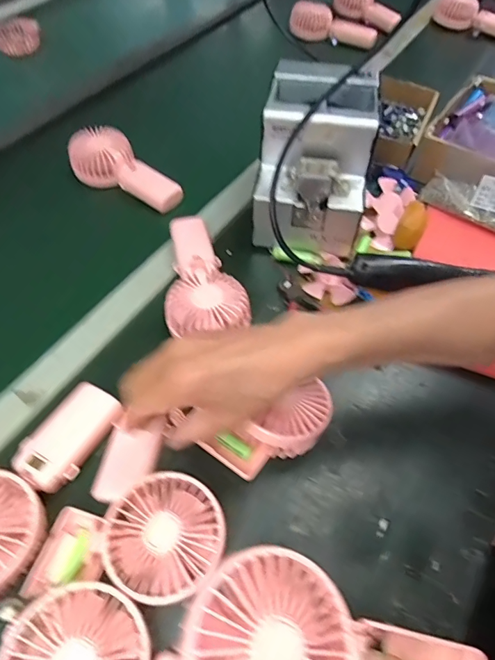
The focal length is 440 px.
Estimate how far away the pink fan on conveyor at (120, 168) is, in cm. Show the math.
Opposite edges: (67, 148), (183, 191)
Actual size ≈ 17.7 cm
Size in the image = √((183 - 67)² + (191 - 148)²) = 124 px
Distance from the camera = focal length × actual size / size in the image = 440 × 17.7 / 124 = 62.8 cm
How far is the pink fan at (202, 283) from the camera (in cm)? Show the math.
Opposite edges: (196, 216), (196, 331)
Actual size ≈ 13.2 cm
Size in the image = 331 - 216 = 115 px
Distance from the camera = focal length × actual size / size in the image = 440 × 13.2 / 115 = 50.5 cm
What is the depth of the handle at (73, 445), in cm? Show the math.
Opposite edges: (112, 395), (27, 482)
Actual size ≈ 10.9 cm
Size in the image = √((112 - 27)² + (482 - 395)²) = 122 px
Distance from the camera = focal length × actual size / size in the image = 440 × 10.9 / 122 = 39.3 cm
